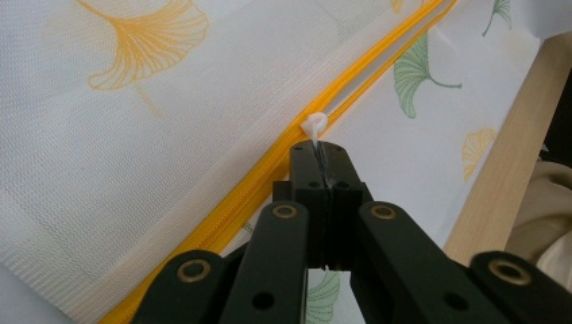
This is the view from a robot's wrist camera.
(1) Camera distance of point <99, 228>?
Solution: I'd estimate 9.7 centimetres.
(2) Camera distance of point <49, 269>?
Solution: I'd estimate 9.5 centimetres.
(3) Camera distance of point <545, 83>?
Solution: I'd estimate 31.1 centimetres.
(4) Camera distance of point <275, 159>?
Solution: I'd estimate 12.1 centimetres.
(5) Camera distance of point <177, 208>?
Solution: I'd estimate 9.6 centimetres.
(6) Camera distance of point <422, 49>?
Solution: I'd estimate 19.6 centimetres.
